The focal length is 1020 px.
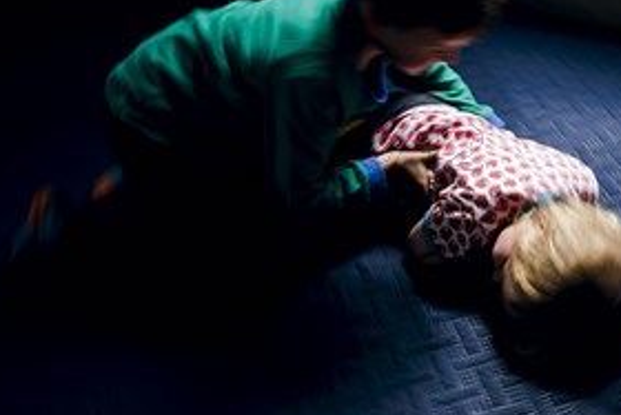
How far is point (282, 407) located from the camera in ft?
4.13

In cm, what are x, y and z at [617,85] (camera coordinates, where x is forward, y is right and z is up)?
(158, 48, 19)

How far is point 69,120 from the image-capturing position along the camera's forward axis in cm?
179

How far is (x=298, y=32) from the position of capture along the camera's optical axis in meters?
1.27

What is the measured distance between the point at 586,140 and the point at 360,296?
0.43 m

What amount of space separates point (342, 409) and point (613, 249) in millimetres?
376

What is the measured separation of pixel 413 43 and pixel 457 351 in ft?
1.26

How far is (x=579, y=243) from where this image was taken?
1158mm

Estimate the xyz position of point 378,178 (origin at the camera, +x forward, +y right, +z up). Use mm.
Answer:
(1408, 94, 40)

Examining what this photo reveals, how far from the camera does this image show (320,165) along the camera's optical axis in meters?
1.32

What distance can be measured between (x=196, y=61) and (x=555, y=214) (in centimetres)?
53

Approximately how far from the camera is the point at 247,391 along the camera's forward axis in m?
1.29

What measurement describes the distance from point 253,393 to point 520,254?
1.22 ft

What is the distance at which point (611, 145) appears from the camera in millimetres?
1482

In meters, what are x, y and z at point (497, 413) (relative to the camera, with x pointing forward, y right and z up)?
(1.19, 0.22, -0.24)

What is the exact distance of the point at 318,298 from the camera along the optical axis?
1384mm

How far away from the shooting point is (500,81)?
1.65m

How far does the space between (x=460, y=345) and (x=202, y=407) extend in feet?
1.08
